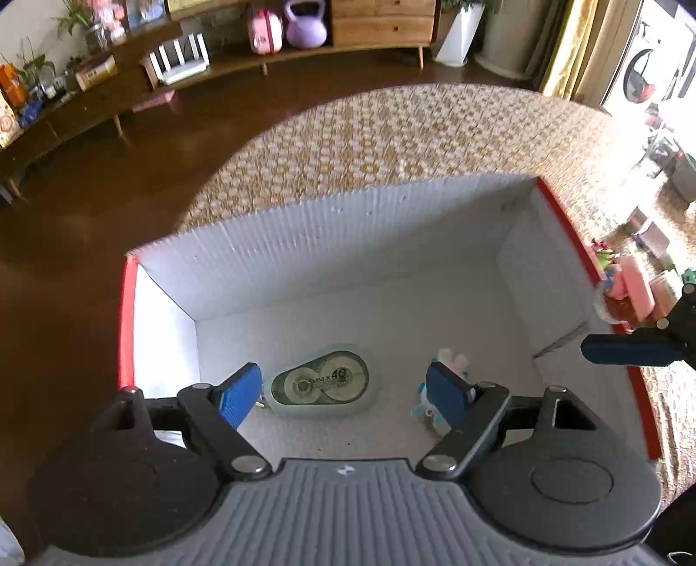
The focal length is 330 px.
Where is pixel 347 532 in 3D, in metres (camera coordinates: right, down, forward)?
(0.001, 0.042, 0.045)

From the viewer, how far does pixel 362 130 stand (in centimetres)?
37.3

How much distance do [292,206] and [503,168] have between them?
0.30 meters

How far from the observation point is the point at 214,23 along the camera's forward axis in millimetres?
1123

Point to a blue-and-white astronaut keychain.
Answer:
(450, 362)

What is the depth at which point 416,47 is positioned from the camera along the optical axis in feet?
4.10

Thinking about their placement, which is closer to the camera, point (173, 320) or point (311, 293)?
point (173, 320)

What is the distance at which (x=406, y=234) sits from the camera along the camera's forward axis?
0.21m

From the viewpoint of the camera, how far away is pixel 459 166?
0.34 m

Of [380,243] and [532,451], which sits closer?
[532,451]

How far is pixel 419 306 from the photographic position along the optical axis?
10.28 inches

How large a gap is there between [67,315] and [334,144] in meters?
1.13

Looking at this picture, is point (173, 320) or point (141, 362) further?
point (173, 320)

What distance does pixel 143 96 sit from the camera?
108.4cm

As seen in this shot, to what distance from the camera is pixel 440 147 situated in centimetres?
35.8

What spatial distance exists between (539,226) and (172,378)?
272mm

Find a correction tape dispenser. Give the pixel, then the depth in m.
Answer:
[321, 383], 0.223 m

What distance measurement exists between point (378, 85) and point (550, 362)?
147.4cm

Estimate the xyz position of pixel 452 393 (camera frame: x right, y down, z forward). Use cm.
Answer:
(3.8, 3.6, 10.6)
